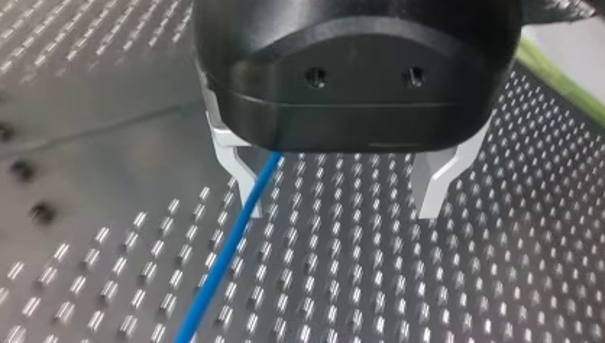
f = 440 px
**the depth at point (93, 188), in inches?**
9.7 inches.

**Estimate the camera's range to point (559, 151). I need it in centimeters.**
41.8 centimeters.

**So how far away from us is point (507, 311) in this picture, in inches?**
10.8 inches.

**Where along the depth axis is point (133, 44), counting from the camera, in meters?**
0.336 meters.

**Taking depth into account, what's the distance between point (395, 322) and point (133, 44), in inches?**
10.6 inches.

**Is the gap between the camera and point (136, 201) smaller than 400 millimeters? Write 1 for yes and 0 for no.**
1

